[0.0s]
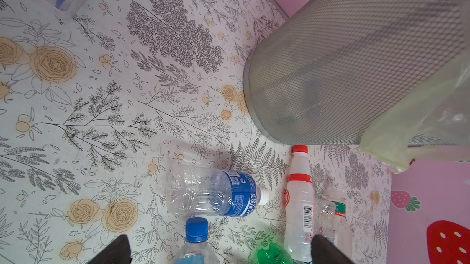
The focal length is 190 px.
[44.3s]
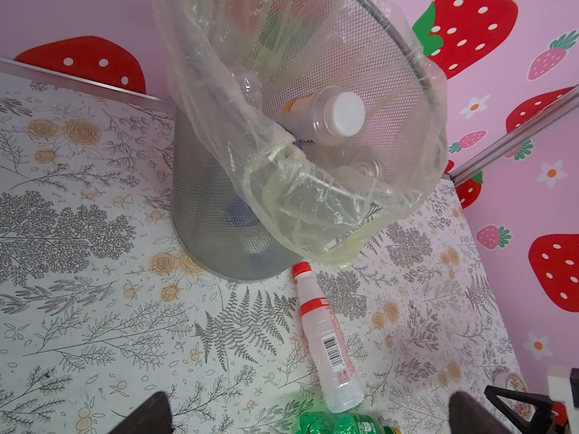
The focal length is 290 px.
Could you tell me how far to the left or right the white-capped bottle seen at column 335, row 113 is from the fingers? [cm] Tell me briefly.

2.7 centimetres right, roughly.

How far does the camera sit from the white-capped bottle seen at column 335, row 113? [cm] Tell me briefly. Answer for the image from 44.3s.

Maybe 28.7 centimetres.

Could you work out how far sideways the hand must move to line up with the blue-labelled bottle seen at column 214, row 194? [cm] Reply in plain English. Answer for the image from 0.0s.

0.8 centimetres left to line up with the blue-labelled bottle seen at column 214, row 194.

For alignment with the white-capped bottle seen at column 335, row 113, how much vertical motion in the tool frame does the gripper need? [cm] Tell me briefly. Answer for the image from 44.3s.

Should be 6.9 centimetres up.

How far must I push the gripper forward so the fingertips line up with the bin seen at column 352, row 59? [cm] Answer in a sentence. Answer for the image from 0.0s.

I'd say 14.6 centimetres.

